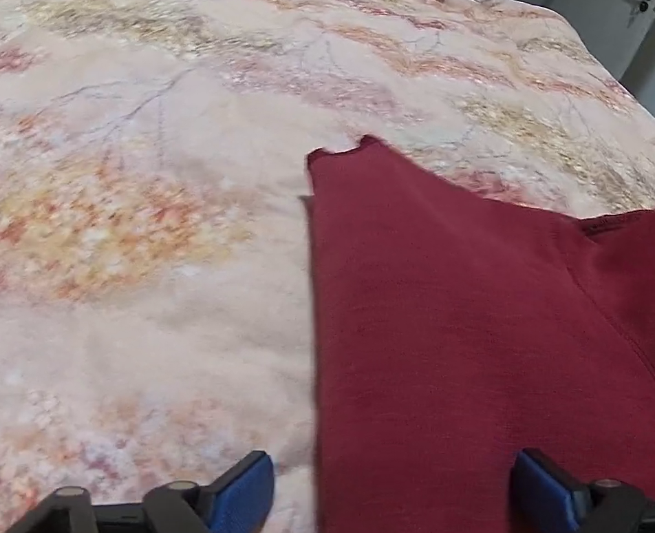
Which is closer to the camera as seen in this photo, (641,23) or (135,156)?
(135,156)

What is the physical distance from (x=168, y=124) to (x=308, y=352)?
205 mm

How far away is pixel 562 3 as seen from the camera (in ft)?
7.587

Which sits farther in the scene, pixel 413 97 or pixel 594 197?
pixel 413 97

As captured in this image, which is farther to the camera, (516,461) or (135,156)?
(135,156)

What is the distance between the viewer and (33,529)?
76 mm

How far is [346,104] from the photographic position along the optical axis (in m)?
0.423

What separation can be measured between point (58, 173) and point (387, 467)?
0.229 metres

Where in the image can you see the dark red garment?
[479,343]

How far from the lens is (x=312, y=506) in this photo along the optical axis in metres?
0.148

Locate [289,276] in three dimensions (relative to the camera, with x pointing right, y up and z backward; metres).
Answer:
(-0.018, -0.004, -0.237)

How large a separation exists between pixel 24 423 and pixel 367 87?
423 millimetres

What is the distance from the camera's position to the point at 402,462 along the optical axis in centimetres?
13.7

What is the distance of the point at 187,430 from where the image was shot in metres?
0.157

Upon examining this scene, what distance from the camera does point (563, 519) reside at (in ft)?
0.305

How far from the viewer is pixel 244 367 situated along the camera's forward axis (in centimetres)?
18.8

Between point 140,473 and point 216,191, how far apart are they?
6.69 inches

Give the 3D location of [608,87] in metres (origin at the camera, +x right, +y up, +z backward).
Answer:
(0.519, 0.362, -0.830)
